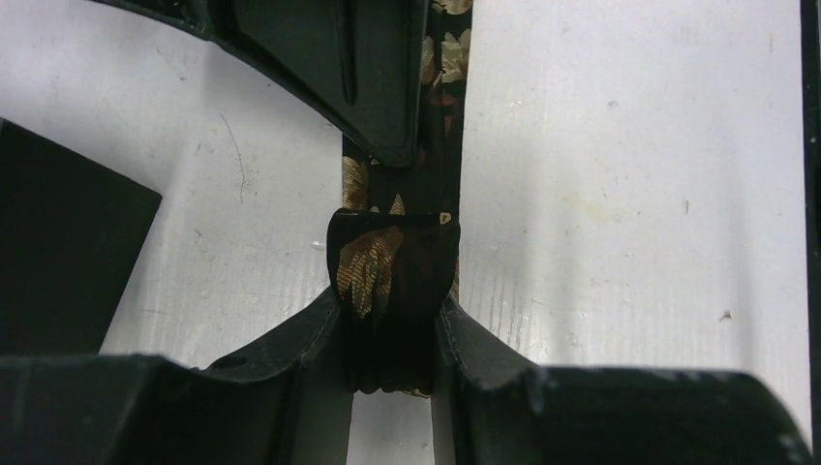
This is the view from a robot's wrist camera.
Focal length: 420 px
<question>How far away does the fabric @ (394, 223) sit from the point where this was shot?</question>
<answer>Looks like 11.6 cm.</answer>
